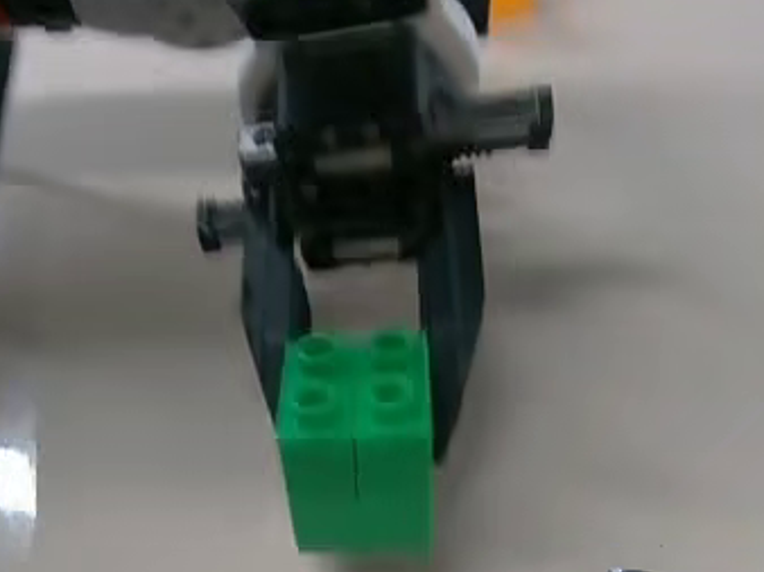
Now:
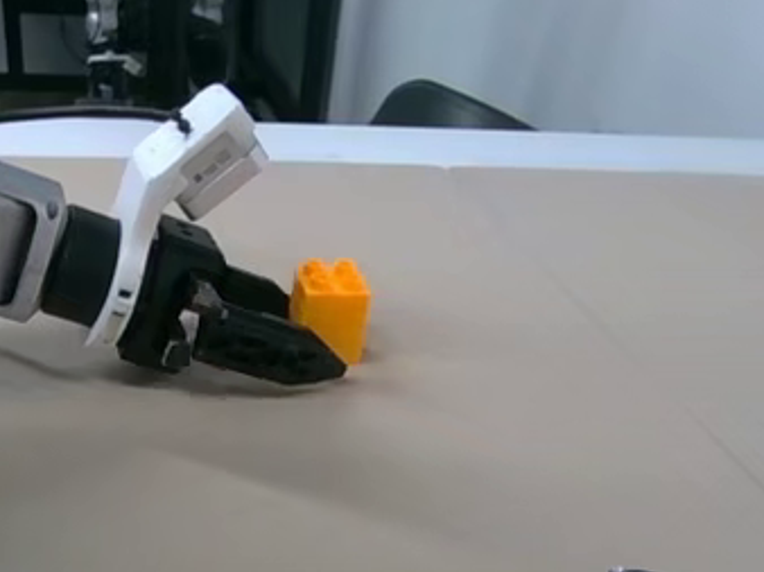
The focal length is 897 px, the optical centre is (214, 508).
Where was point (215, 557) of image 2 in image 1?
hidden
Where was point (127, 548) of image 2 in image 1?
hidden
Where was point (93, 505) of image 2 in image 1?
hidden
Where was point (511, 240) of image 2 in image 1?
out of view
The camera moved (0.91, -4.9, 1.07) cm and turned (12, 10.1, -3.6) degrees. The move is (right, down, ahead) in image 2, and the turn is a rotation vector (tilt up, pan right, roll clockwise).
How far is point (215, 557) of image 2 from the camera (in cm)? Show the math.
Match in image 1: hidden, so can't triangulate
Depth ≈ 32.2 cm
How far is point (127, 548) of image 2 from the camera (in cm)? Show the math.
Match in image 1: hidden, so can't triangulate
Depth ≈ 32.4 cm
